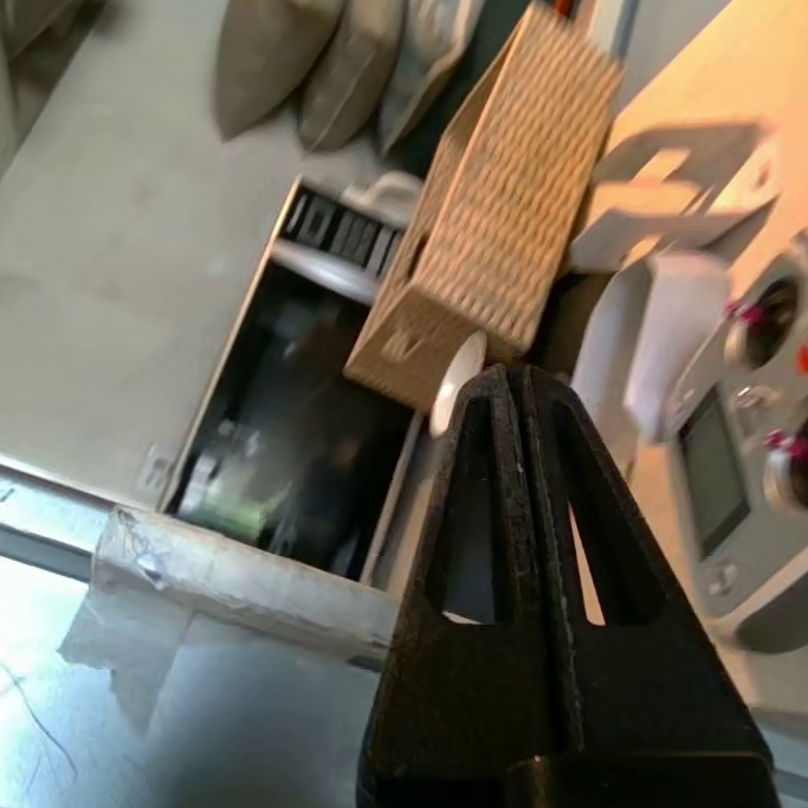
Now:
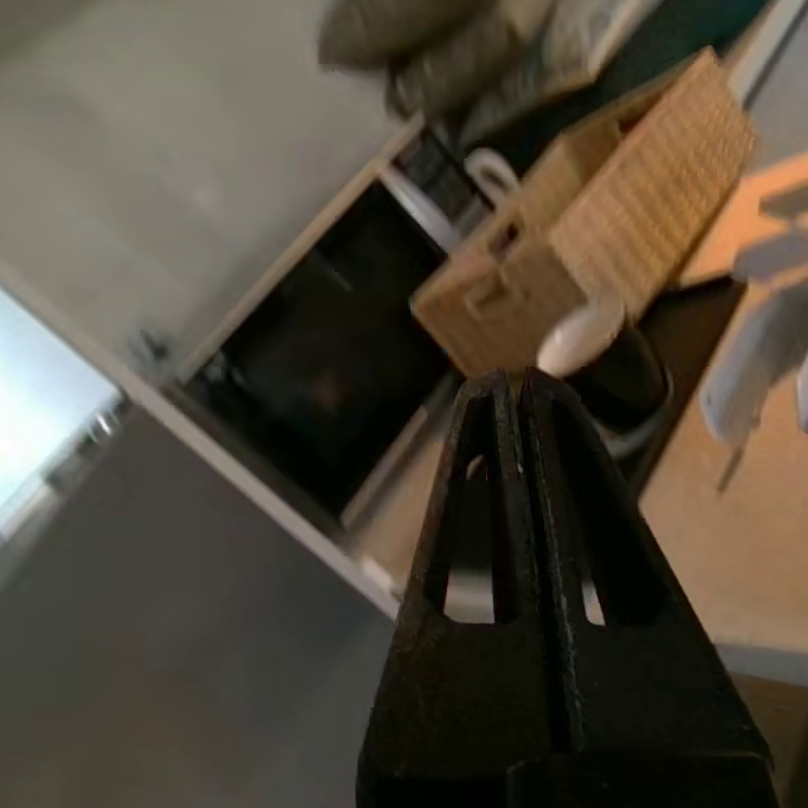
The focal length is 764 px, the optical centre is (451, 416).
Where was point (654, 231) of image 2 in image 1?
[527, 219]
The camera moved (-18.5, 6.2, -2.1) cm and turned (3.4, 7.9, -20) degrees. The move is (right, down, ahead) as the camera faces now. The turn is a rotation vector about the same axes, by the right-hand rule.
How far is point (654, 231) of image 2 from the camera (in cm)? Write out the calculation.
Same point in image 1: (527, 219)
Lens distortion: small
Without the rotation = (527, 219) rotated by (-3.4, -7.9, 20) degrees = (477, 286)
Parallax in x = 477 - 654 = -177 px
Pixels from centre = 477 - 451 = 26 px
Depth = (focal length · move right - pixels from centre · move ahead) / parallax = (764 · (-18.5) - 26 · (-2.1)) / (-177) = (-14134 - (-54.6)) / (-177) = -14079.4 / (-177) = 79.5 cm
